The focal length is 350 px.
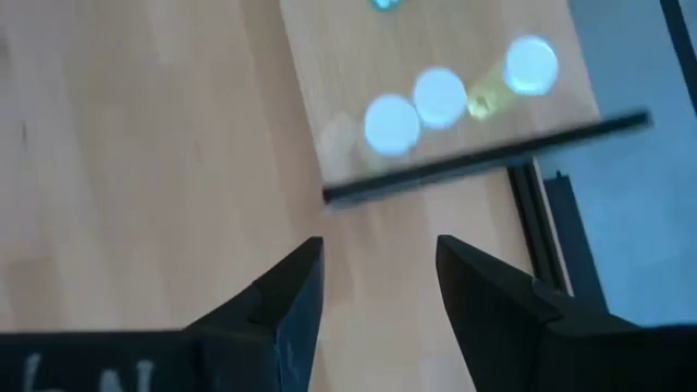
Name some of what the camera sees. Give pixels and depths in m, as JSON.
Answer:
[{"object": "yellowish bottles", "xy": [485, 98], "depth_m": 0.224}]

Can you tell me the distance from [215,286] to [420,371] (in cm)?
23.5

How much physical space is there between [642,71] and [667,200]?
1.383 ft

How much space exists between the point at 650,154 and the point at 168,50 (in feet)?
4.439

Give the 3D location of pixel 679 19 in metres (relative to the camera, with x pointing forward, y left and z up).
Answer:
(1.149, -1.091, 0.579)

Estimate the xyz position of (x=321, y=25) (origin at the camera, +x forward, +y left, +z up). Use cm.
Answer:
(23.4, 1.8, 11.3)

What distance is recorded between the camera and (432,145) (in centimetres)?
23.2

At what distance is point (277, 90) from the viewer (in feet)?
1.242

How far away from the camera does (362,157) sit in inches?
9.03

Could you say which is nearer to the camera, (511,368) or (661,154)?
(511,368)

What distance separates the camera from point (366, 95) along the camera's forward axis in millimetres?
232

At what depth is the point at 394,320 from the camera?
1.223 ft

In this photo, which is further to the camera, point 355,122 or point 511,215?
point 511,215

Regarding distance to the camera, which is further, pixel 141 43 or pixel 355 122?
pixel 141 43

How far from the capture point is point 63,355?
0.033m

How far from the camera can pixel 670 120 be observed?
110.8cm

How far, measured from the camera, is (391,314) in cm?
37.3

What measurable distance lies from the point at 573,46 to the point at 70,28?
474 millimetres
